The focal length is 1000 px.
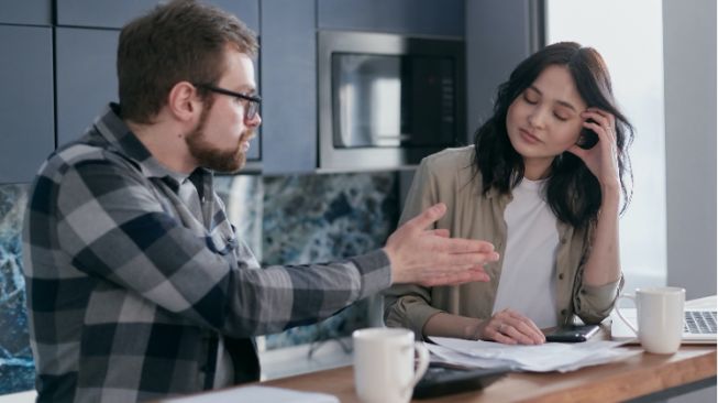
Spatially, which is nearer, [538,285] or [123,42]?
[123,42]

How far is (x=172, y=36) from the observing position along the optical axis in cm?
175

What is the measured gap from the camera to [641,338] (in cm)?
179

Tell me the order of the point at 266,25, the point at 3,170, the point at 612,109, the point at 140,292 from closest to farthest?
the point at 140,292 → the point at 612,109 → the point at 3,170 → the point at 266,25

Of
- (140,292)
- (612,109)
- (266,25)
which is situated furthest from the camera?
(266,25)

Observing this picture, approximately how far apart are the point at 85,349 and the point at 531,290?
1083 millimetres

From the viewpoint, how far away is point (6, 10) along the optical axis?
2.71 m

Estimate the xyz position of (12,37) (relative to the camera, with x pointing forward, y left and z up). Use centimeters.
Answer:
(272, 95, 45)

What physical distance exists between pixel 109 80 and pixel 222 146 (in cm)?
128

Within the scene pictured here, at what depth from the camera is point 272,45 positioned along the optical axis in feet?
10.8

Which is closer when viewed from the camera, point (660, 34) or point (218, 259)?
point (218, 259)

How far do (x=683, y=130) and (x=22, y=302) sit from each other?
7.27 feet

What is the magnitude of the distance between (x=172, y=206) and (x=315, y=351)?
85.8 inches

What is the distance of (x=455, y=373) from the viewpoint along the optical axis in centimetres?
151

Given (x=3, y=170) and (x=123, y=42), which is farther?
(x=3, y=170)

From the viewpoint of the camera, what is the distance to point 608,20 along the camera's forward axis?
139 inches

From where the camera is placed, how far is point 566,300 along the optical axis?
228 cm

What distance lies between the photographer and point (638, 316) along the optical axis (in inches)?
70.7

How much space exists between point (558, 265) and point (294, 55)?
141cm

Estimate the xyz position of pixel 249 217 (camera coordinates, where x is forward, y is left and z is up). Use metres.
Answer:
(3.65, 0.40, -0.06)

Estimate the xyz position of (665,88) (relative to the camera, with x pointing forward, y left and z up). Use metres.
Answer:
(3.36, -1.04, 0.38)

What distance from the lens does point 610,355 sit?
1718 mm

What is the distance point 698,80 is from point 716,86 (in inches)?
2.5
